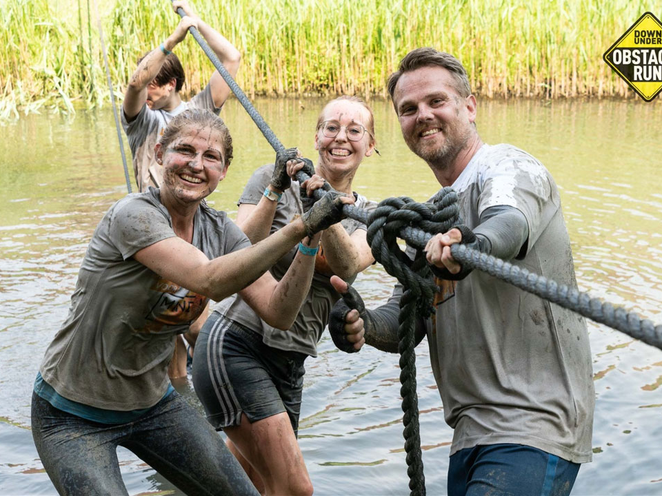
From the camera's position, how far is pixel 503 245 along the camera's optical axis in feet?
6.87

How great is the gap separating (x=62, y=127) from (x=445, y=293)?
37.4ft

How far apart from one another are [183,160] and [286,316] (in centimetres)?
62

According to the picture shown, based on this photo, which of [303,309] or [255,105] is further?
[255,105]

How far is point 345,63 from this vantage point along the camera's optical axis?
14068 millimetres

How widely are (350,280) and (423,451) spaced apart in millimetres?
1144

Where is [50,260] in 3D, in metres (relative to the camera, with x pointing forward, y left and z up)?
(6.87, 2.19, -0.10)

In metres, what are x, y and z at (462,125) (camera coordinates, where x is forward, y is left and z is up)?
(2.60, -0.39, 0.36)

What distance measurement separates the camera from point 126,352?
9.01 feet

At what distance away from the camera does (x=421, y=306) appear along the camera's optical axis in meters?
2.43

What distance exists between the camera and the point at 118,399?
2735 mm

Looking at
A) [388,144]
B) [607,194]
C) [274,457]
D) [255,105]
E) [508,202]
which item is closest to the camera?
[508,202]

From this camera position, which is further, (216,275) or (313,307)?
(313,307)

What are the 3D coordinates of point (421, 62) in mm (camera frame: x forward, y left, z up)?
(2703, -281, 575)

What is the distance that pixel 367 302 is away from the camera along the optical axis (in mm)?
6012

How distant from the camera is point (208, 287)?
256 centimetres

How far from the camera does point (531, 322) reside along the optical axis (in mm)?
2329

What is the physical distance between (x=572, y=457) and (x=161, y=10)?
41.5 ft

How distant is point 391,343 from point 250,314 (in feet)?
2.54

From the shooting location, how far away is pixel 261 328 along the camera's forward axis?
3.35m

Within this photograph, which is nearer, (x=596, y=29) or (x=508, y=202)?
(x=508, y=202)

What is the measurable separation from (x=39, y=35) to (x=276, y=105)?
12.5 feet

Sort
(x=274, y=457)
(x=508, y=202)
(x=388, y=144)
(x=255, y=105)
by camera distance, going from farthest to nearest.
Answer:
(x=255, y=105)
(x=388, y=144)
(x=274, y=457)
(x=508, y=202)
